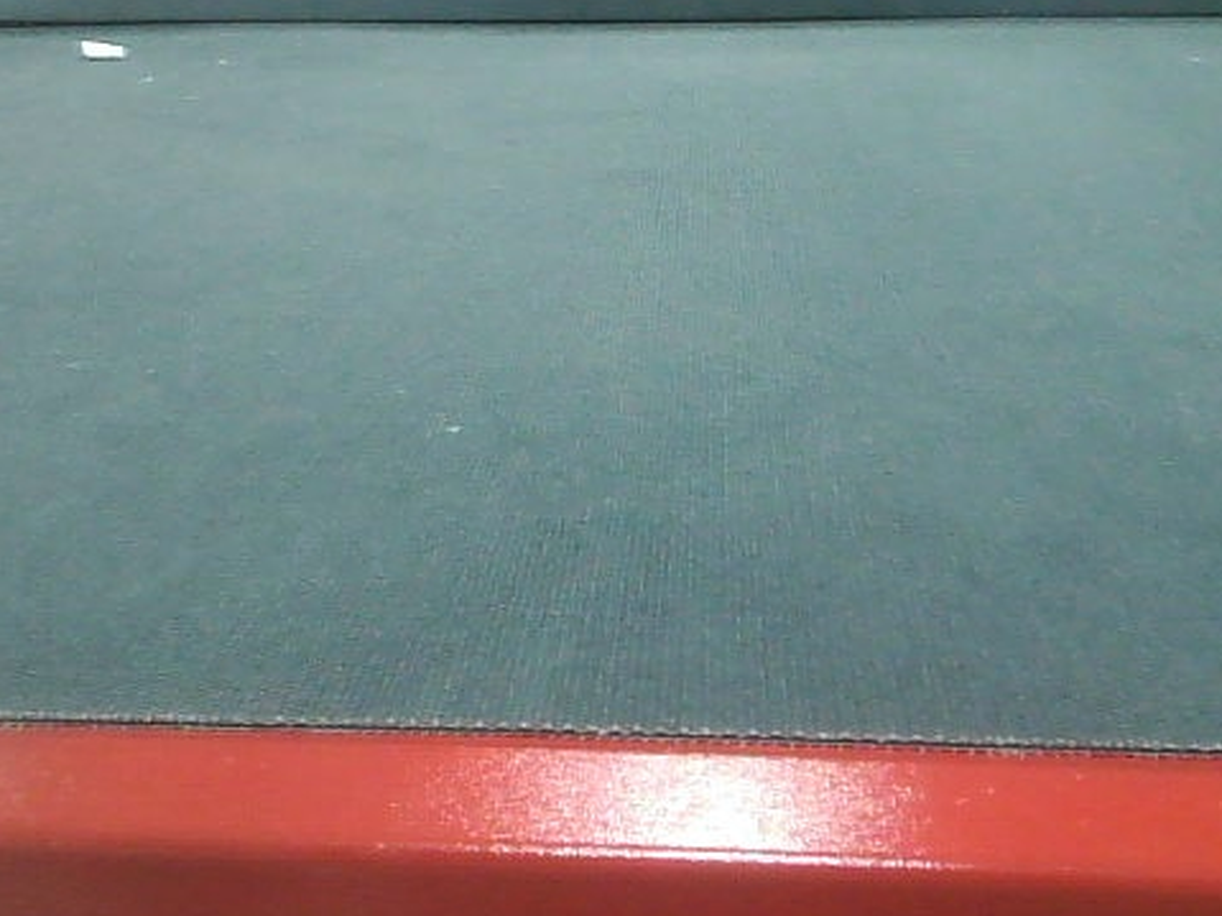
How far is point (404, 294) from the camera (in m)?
0.522
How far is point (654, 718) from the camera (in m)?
0.274
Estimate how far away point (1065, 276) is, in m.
0.517
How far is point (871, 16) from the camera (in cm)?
106.0
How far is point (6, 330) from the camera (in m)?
0.491
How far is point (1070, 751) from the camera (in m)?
0.264
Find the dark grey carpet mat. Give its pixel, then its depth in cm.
(1054, 381), 42.9 cm
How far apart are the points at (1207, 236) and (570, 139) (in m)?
0.359
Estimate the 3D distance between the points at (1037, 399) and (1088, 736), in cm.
17.2
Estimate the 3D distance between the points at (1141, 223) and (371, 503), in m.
0.387
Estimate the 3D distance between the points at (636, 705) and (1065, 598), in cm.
11.3
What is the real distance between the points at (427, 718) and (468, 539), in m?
0.075
